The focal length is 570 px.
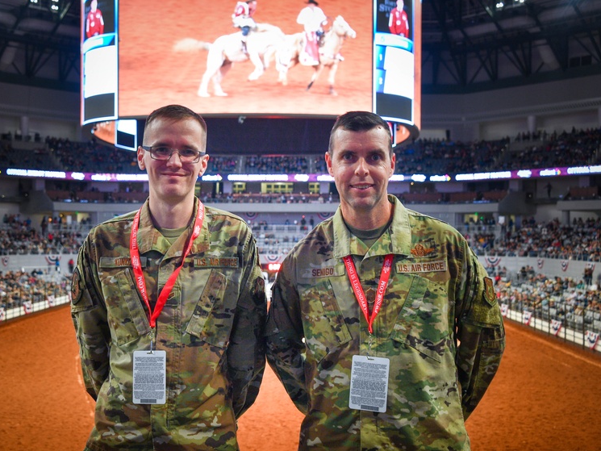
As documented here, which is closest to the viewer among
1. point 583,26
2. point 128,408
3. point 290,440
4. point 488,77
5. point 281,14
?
point 128,408

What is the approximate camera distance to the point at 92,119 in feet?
67.5

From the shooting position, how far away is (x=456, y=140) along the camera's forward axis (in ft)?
195

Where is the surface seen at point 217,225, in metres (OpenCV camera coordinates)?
(-0.55, 0.00, 3.72)

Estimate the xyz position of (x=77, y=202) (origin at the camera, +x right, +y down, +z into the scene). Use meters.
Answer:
(-21.50, -2.26, 53.69)

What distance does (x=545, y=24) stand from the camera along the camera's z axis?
4842cm

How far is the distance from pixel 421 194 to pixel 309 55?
36409 mm

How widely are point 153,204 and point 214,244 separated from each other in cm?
49

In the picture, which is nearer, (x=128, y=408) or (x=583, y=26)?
(x=128, y=408)

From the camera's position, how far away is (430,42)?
56609mm

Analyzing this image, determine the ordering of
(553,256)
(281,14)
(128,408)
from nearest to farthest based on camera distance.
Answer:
(128,408) → (281,14) → (553,256)

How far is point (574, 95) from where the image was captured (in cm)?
5211

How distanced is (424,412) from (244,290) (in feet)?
4.31

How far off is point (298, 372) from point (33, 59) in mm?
60947

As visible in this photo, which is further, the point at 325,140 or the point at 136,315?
the point at 325,140

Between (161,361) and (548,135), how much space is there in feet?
190

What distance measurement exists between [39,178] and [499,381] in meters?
49.3

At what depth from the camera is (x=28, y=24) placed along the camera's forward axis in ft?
162

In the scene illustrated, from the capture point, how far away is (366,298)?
351 centimetres

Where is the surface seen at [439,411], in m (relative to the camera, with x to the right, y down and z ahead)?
(0.80, 1.08, 3.31)

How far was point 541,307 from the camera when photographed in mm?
26648

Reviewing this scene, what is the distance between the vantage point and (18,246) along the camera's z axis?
41.0 metres

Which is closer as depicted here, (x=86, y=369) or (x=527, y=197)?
(x=86, y=369)
